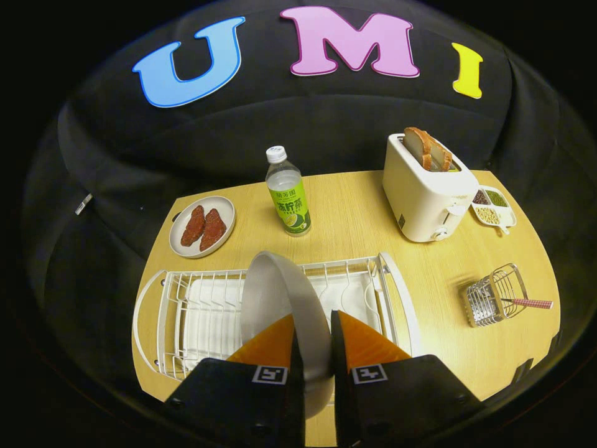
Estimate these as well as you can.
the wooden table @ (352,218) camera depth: 448 millimeters.
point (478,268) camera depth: 289 millimeters.
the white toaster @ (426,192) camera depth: 266 millimeters.
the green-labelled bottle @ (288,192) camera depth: 332 millimeters.
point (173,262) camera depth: 448 millimeters.
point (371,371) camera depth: 57 millimeters.
